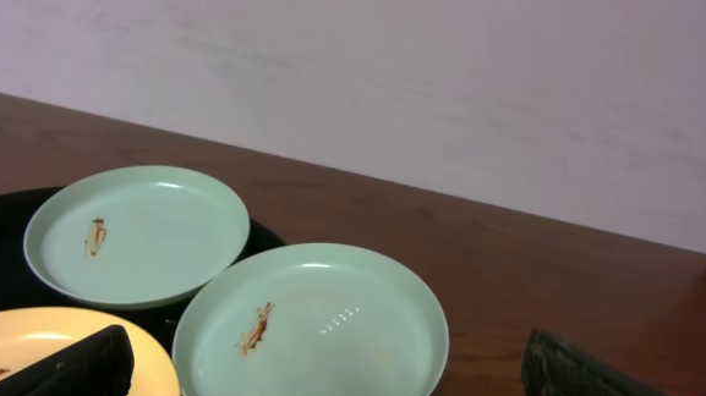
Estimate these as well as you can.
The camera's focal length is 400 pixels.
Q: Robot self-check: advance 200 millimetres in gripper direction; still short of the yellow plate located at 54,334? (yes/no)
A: No
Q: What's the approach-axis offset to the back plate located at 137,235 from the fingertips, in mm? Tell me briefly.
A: 249 millimetres more.
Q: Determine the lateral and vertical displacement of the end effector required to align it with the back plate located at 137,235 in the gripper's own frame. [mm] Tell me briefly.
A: Shift 170 millimetres left and 93 millimetres down.
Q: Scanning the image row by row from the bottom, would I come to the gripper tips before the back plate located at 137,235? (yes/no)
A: Yes.
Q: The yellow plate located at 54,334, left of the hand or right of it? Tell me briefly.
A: Left.
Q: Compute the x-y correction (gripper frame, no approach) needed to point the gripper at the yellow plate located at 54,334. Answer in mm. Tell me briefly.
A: Move 174 millimetres left and 103 millimetres down.
